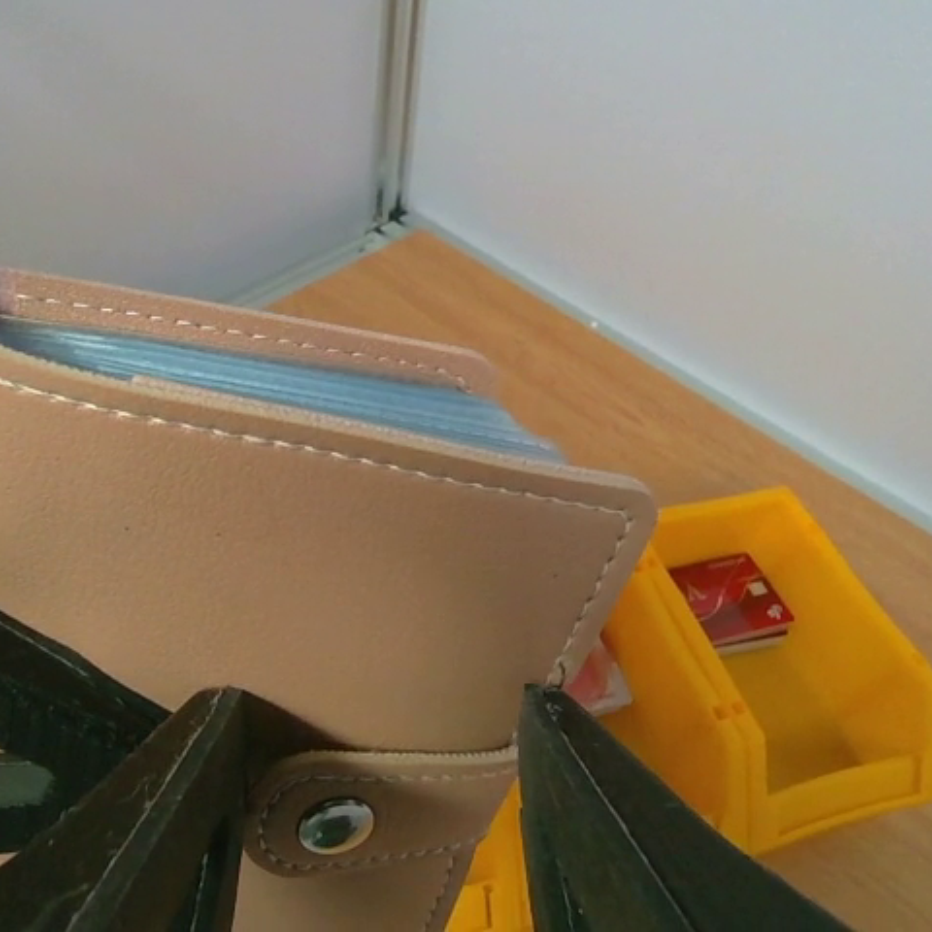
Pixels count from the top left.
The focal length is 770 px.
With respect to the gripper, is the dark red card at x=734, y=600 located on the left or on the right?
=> Confirmed: right.
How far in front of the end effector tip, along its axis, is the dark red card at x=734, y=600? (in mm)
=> 318 millimeters along the approach axis.
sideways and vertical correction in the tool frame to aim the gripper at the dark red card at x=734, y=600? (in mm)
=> You'd move 219 millimeters to the right and 212 millimeters down.
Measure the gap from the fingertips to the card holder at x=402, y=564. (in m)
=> That's about 0.026 meters.
